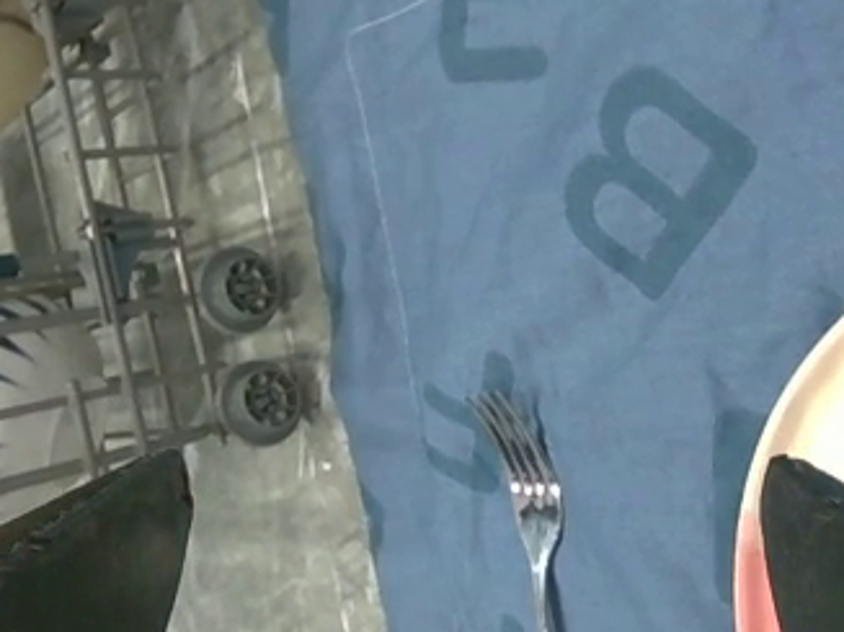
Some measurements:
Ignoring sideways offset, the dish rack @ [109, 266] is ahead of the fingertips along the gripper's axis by 18.6 cm.
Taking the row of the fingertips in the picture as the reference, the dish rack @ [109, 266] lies above it.
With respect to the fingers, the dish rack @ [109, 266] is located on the left.
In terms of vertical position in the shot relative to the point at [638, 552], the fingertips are further up.
